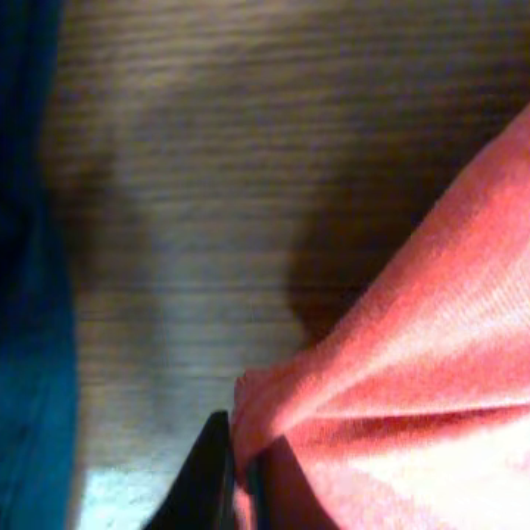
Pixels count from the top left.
Before approaching the clothes at <511, 295>, the arm must first move 2.1 in right and 1.0 in up.
In the gripper's forward direction, the gap from the tips to the clothes at <511, 295> measures 0.4 in.
